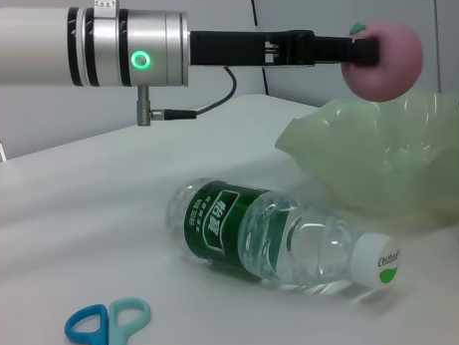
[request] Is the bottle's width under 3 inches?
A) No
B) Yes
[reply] B
